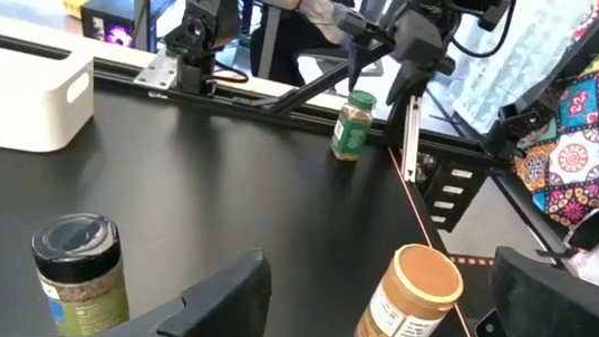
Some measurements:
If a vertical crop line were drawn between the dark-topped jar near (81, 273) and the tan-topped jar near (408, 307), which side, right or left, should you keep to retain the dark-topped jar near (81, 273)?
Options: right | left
left
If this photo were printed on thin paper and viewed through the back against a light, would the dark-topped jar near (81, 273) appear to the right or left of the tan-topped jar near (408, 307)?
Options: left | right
right
